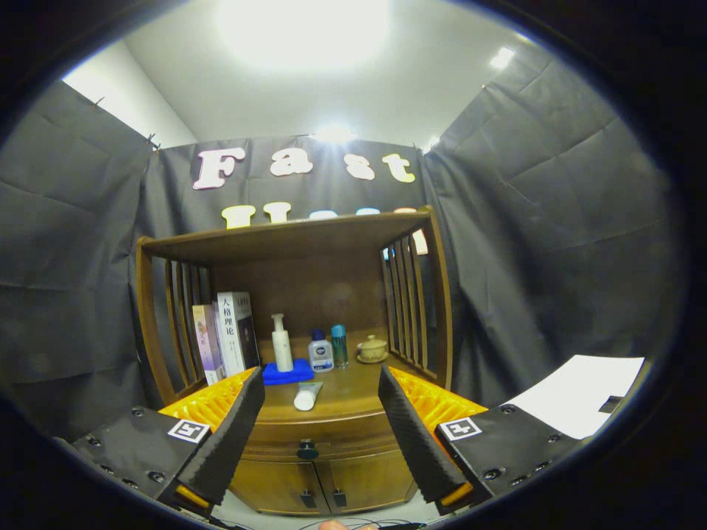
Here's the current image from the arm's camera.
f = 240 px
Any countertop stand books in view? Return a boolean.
True
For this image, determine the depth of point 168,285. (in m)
0.399 m.
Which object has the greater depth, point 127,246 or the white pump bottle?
Point 127,246.
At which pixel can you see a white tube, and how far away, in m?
308,396, 0.381 m
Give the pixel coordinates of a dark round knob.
307,449
